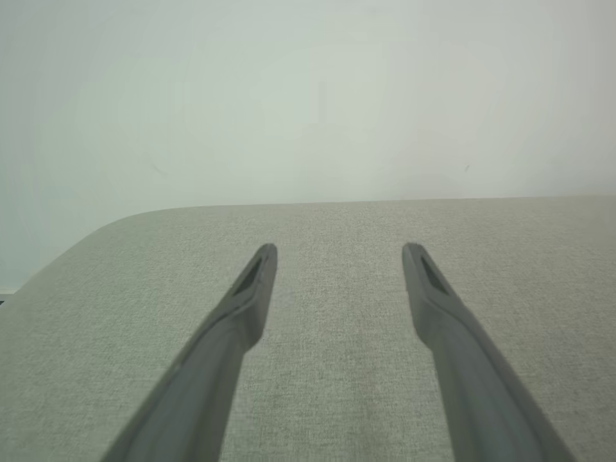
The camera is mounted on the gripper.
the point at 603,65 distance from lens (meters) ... 0.49
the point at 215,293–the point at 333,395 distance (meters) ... 0.14
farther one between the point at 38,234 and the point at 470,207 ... point at 38,234
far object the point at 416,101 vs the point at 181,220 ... point at 416,101
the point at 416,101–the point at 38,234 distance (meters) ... 0.81
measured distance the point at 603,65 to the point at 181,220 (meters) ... 0.73
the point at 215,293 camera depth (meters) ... 0.28
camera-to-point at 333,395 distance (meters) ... 0.19
